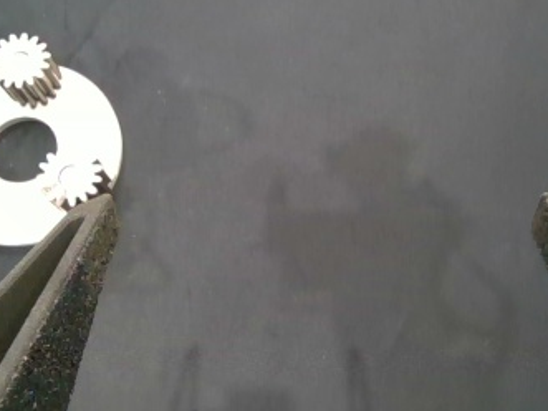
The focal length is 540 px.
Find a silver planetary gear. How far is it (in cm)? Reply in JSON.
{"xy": [72, 179], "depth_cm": 36.9}
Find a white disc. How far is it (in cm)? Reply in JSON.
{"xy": [0, 211], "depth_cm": 36.9}
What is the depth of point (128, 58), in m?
0.41
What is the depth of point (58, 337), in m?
0.09
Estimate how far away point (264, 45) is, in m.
0.41
